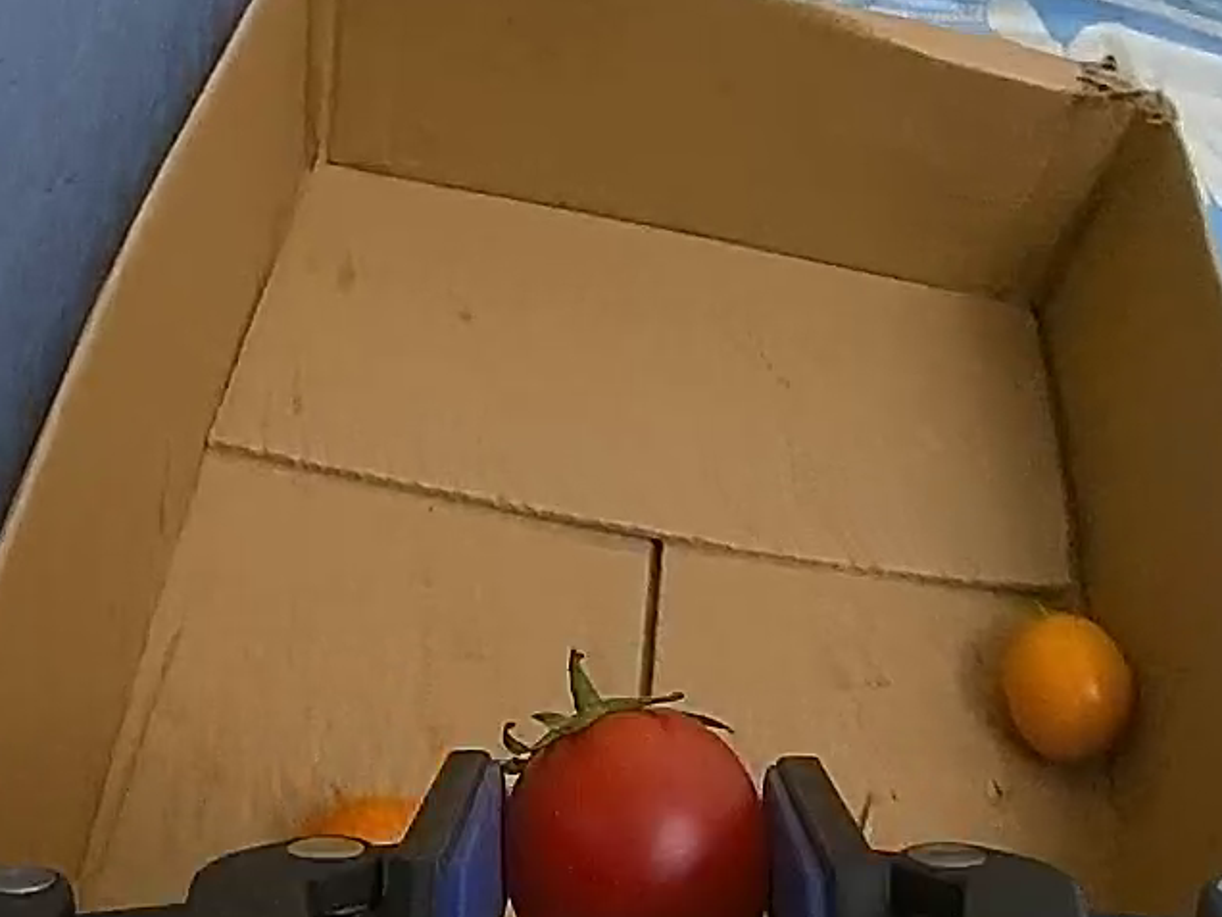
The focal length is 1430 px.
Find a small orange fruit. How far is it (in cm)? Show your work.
Location: (1061, 671)
Endpoints: (1066, 614), (1066, 762)
Apparent size = 762 - 614 = 148 px
Physical size ≈ 4.1 cm
Depth = focal length × physical size / apparent size = 1430 × 4.1 / 148 = 39.6 cm
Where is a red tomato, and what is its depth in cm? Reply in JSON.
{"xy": [635, 837], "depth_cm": 12.6}
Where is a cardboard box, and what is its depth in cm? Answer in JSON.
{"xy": [719, 343], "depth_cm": 47.0}
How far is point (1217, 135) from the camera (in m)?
0.64
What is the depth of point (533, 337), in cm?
45.6
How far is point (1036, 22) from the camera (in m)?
0.67
